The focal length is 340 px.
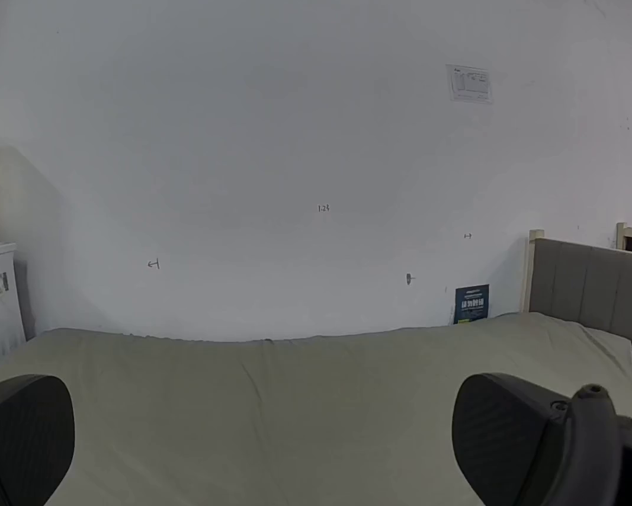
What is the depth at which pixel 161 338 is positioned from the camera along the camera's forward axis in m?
1.116

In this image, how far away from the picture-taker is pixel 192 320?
3.966 ft

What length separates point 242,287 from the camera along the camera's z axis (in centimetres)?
122.1

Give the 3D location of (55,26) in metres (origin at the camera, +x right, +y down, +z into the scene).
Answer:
(-1.118, -0.981, 0.931)

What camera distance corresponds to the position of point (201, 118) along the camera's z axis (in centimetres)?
111.3

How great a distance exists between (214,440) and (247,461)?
3.73 inches

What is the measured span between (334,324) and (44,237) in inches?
49.17

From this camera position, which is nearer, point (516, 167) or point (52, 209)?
point (52, 209)

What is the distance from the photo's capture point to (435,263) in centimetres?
132.7

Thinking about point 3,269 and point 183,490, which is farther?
point 3,269

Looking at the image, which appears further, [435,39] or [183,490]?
[435,39]

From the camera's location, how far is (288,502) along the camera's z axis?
0.470m

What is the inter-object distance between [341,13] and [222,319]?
4.249 ft

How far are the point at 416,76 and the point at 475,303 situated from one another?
97.5 cm

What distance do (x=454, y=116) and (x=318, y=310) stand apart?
37.57 inches

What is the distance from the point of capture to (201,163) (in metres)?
1.139

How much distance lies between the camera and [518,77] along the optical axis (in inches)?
50.02

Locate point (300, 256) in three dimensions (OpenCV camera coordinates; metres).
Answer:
(-0.056, 0.015, 1.238)

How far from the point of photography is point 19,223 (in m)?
1.054

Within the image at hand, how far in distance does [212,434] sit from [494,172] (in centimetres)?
139.4

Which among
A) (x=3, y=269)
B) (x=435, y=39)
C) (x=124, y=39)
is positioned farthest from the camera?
(x=435, y=39)

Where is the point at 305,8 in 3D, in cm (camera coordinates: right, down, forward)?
(-0.8, -95.8, 109.5)

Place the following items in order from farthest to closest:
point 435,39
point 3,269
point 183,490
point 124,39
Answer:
point 435,39 → point 124,39 → point 3,269 → point 183,490
